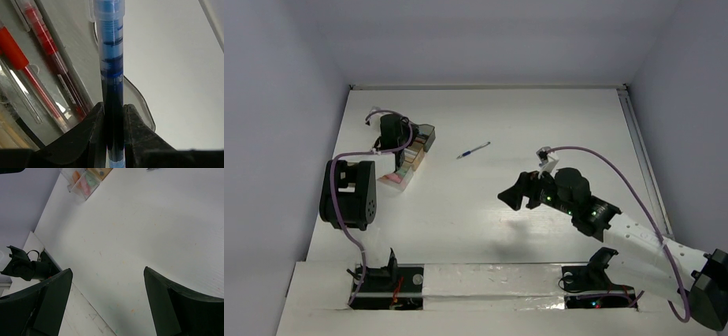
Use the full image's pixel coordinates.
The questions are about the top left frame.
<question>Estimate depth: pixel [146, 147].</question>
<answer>Approximately 0.081m</answer>
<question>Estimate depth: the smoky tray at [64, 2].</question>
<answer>Approximately 0.203m</answer>
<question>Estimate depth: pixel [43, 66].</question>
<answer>Approximately 0.189m</answer>
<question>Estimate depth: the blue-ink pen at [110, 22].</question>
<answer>Approximately 0.101m</answer>
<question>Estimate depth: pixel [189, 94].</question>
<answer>Approximately 0.360m</answer>
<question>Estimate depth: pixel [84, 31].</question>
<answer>Approximately 0.220m</answer>
